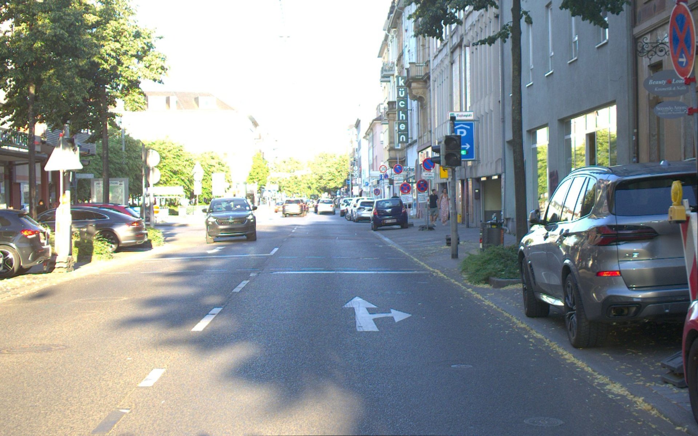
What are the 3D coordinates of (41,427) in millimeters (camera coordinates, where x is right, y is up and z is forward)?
(-2020, -1404, 8239)

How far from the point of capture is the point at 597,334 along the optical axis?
11763mm

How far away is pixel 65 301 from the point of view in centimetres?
1902

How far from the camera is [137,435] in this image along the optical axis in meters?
7.96

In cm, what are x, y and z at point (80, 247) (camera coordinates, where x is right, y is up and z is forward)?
(-582, -74, 2726)

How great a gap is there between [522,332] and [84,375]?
5354mm

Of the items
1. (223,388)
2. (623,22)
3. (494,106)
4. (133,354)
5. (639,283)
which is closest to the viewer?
(223,388)

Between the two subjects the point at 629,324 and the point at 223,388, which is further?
the point at 629,324

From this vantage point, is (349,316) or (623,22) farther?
(623,22)

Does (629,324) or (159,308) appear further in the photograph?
(159,308)

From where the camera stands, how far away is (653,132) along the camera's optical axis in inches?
1003

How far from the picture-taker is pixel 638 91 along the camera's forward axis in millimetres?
26029

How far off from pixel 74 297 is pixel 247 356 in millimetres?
8678

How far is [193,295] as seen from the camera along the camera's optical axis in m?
19.3

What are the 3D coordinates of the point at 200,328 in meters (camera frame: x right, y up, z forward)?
(-1.67, -1.30, 14.23)

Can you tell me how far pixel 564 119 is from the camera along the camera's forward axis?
34.4 metres

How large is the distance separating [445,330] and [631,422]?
557 cm

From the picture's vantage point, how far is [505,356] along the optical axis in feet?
39.2

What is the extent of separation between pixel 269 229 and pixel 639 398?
36967 mm

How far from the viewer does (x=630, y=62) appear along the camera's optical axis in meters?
26.7

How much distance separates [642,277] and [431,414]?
340 centimetres

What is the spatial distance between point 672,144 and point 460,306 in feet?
31.2

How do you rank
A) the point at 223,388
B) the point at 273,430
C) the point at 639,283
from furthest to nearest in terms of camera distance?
the point at 639,283
the point at 223,388
the point at 273,430
